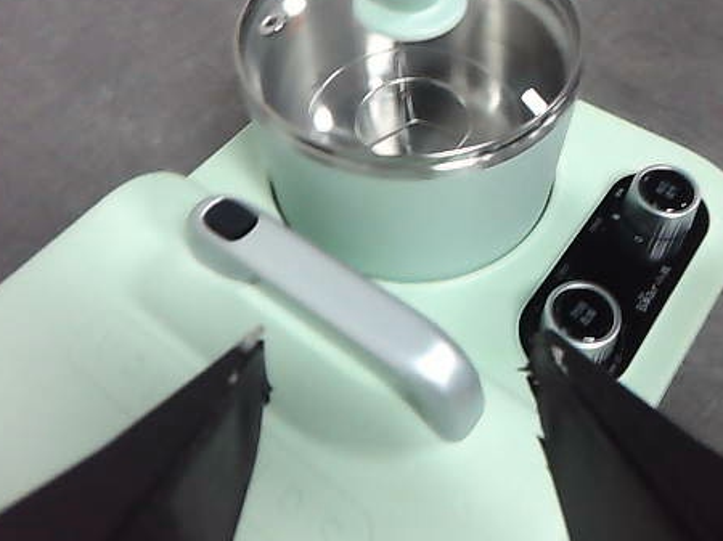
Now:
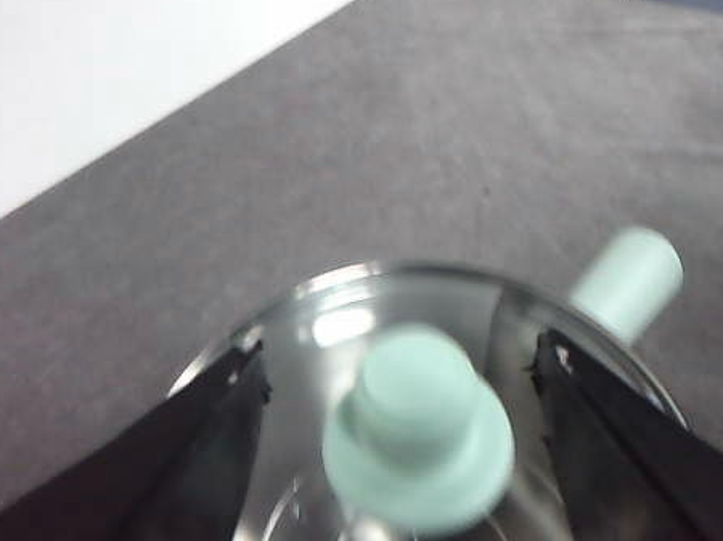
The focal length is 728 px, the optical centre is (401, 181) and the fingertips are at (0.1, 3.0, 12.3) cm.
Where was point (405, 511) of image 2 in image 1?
[399, 29]
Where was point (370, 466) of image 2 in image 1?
[381, 9]
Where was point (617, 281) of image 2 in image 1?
out of view
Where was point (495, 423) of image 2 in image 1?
out of view
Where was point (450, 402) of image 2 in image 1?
out of view
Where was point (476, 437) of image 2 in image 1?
out of view
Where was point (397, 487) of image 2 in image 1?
[395, 16]
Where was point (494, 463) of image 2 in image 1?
[452, 12]
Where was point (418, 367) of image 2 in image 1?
out of view
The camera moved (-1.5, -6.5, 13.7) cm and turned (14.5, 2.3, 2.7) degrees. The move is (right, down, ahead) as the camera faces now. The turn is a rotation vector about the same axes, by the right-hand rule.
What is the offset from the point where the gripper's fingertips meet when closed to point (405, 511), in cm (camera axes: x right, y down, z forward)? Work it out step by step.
Match in image 1: (399, 29)
Lens distortion: small
With the camera's turn undone = (399, 29) rotated by (-14.5, -2.3, -2.7) degrees = (367, 216)
Shift in y = 216 - 511 = -295 px
Pixels from centre = 216 - 181 = 35 px
Depth = (focal length * move down - pixels from centre * move ahead) / shift = (728 * (-6.5) - 35 * 13.7) / (-295) = (-4732 - 479.5) / (-295) = -5211.5 / (-295) = 17.7 cm
Right of the camera = (x - centre x) * depth / focal length = (405 - 401) * 17.7 / 728 = 0.1 cm
Down from the camera = (y - centre y) * depth / focal length = (511 - 181) * 17.7 / 728 = 8.0 cm
Offset = (right, down, depth) - fingertips = (0.1, 8.0, 17.7) - (0.1, 3.0, 12.3) = (0.0, 5.0, 5.4) cm
If I closed now, would that point be between the fingertips? no
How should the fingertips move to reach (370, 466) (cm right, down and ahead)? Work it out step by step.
Match in image 1: (381, 9)
Lens distortion: small
With the camera's turn undone = (381, 9) rotated by (-14.5, -2.3, -2.7) degrees = (349, 198)
Shift in y = 198 - 466 = -268 px
Pixels from centre = 198 - 181 = 17 px
Depth = (focal length * move down - pixels from centre * move ahead) / shift = (728 * (-6.5) - 17 * 13.7) / (-268) = (-4732 - 232.9) / (-268) = -4964.9 / (-268) = 18.5 cm
Right of the camera = (x - centre x) * depth / focal length = (370 - 401) * 18.5 / 728 = -0.8 cm
Down from the camera = (y - centre y) * depth / focal length = (466 - 181) * 18.5 / 728 = 7.2 cm
Offset = (right, down, depth) - fingertips = (-0.8, 7.2, 18.5) - (0.1, 3.0, 12.3) = (-0.9, 4.2, 6.2) cm
If I closed now, would that point be between the fingertips? no
